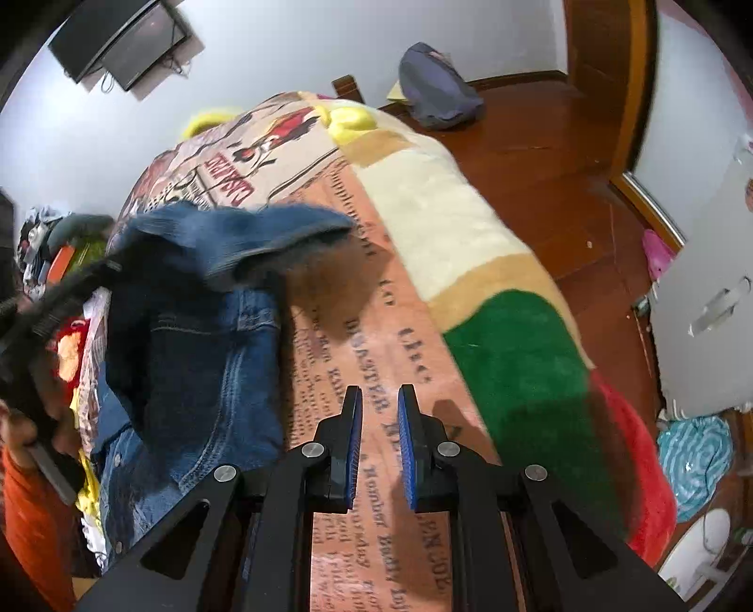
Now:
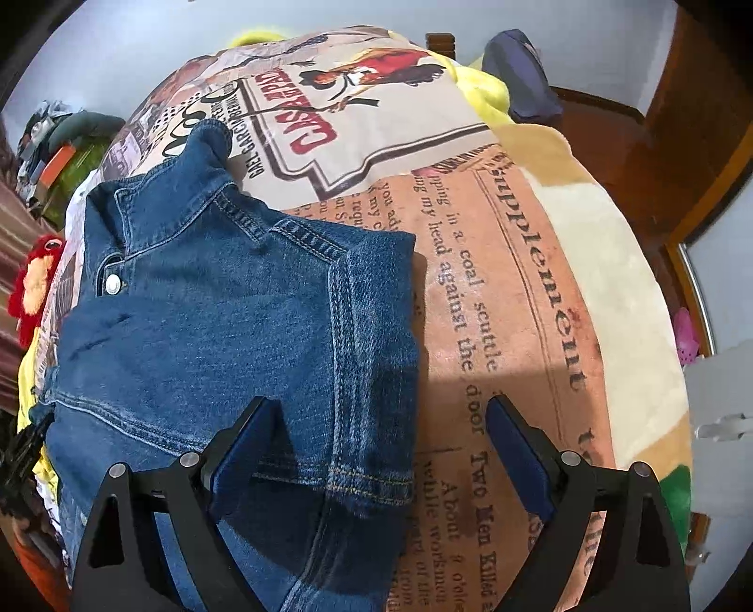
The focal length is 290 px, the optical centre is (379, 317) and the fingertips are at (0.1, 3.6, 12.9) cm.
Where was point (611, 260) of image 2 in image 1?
[408, 186]
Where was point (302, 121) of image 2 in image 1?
[236, 187]
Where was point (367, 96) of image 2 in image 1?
[271, 157]
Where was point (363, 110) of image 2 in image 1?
[267, 169]
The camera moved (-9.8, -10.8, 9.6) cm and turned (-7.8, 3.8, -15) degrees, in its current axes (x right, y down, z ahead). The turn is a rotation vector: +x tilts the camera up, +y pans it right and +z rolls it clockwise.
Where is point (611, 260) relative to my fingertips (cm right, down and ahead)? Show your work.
In image 1: (408, 186)
Lens distortion: too large to triangulate
Depth ≈ 13.5 cm
Right of the camera ≈ 14.4 cm
Down from the camera ≈ -3.6 cm
Offset = (right, down, depth) - fingertips = (14.4, -3.6, 13.5) - (0.1, 3.6, 12.9) = (14.3, -7.2, 0.6) cm
Between the fingers? no
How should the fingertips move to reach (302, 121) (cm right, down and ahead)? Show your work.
In image 1: (236, 187)
Lens distortion: too large to triangulate
Depth ≈ 20.7 cm
Right of the camera ≈ -6.8 cm
Down from the camera ≈ -17.3 cm
Offset = (right, down, depth) - fingertips = (-6.8, -17.3, 20.7) - (0.1, 3.6, 12.9) = (-6.9, -20.9, 7.8) cm
Between the fingers? no
